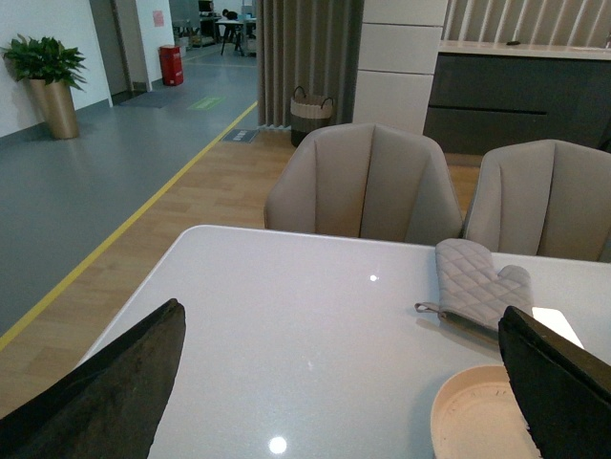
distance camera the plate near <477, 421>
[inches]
17.2 in

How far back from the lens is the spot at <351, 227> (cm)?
92.5 cm

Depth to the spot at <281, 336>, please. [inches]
22.0 in

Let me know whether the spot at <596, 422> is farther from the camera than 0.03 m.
yes

